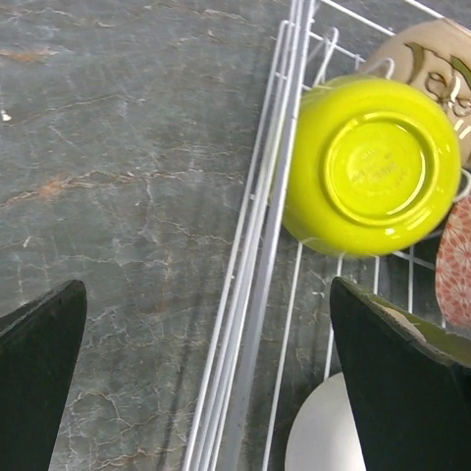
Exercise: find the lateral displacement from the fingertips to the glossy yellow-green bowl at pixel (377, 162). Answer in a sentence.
The side-to-side move that centers the gripper on the glossy yellow-green bowl is 3.4 inches right.

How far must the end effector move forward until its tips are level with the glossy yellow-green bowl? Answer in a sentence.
The along-axis distance from the fingertips to the glossy yellow-green bowl works out to 3.4 inches.

